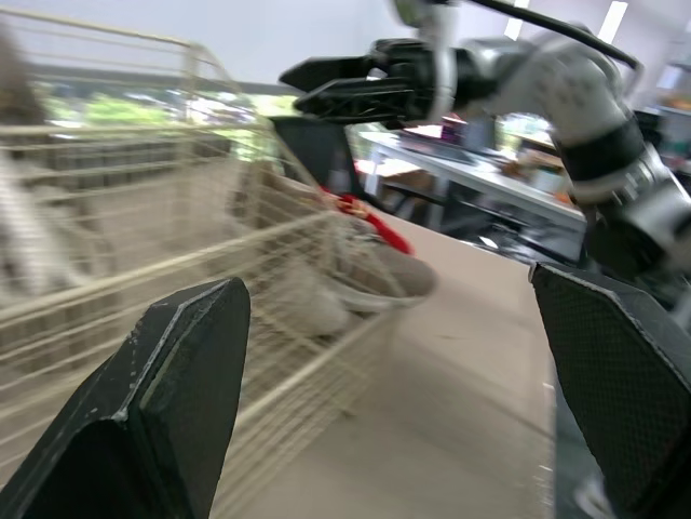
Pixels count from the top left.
Prompt: What distance is the point at (619, 82) from the camera at? (Unit: cm)
Response: 29.7cm

Prompt: Please identify which of the point at (618, 292) and the point at (398, 66) is nearest the camera.
Response: the point at (618, 292)

Prompt: Could you figure out which of the point at (436, 45) and the point at (654, 366) is farther away?
Response: the point at (436, 45)

Prompt: Could you tell me how far apart the point at (398, 66) and the point at (619, 82) really are? (Unit: cm)
Response: 15.7cm

Prompt: What's the distance between the point at (618, 292) and the point at (171, 382)? (Unit: cm)
Response: 7.3cm

Prompt: What distance is the point at (308, 424) from the camera at? (Unit: cm)
Response: 30.2cm

Prompt: Has the point at (171, 382) got more than 3cm of space between it and the camera? True or false?
Response: true

Prompt: How far are the point at (654, 366) and the point at (308, 424) from each other? (Unit: cm)
Response: 27.3cm

